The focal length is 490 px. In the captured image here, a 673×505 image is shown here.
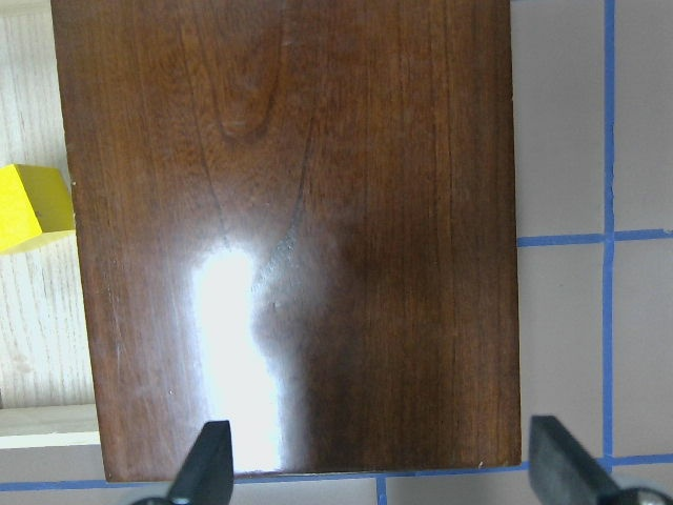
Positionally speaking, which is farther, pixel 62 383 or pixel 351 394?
pixel 62 383

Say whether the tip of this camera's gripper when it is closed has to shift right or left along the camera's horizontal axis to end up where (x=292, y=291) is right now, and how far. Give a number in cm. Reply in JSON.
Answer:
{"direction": "left", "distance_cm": 4.0}

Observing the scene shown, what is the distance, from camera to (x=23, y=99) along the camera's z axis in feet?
1.213

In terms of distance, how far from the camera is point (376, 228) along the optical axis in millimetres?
284

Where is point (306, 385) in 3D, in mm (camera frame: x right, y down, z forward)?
(-20, 79, 295)

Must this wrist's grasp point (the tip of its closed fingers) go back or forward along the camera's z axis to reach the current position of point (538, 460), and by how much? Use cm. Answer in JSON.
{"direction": "back", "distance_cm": 2.1}

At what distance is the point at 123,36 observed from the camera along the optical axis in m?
0.276

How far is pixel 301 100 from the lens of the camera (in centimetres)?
27.7

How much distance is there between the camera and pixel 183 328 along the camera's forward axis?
29.3 centimetres

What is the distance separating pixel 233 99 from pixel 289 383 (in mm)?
170

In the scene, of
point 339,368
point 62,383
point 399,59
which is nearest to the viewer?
point 399,59

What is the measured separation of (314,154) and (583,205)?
334 mm

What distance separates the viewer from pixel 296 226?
0.285 m

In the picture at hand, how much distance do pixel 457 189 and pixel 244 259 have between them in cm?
13.1

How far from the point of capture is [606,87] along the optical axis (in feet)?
1.567

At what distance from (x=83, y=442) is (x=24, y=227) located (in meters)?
0.154

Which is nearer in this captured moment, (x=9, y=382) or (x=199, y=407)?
(x=199, y=407)

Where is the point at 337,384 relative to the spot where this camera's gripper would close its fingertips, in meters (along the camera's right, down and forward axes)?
(-0.014, 0.021, 0.135)

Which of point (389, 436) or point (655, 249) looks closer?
point (389, 436)

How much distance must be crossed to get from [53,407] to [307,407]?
234 millimetres

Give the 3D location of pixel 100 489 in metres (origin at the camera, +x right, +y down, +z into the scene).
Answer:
(-0.264, 0.260, 0.537)

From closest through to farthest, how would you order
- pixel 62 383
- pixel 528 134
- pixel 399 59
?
pixel 399 59, pixel 62 383, pixel 528 134

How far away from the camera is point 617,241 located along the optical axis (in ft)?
1.619

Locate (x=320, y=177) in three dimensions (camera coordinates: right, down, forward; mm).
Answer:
(-11, -45, 281)

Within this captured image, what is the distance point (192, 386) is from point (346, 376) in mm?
94

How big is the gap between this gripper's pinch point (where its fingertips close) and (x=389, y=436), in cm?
14.8

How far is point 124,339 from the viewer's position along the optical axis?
0.294m
